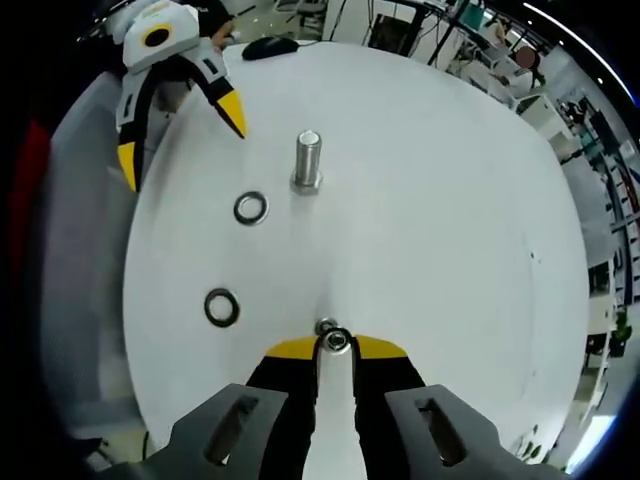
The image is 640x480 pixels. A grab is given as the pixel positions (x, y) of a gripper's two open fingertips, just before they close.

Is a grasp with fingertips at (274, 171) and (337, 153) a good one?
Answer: Yes

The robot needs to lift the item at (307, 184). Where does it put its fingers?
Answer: [[283, 163], [331, 166]]

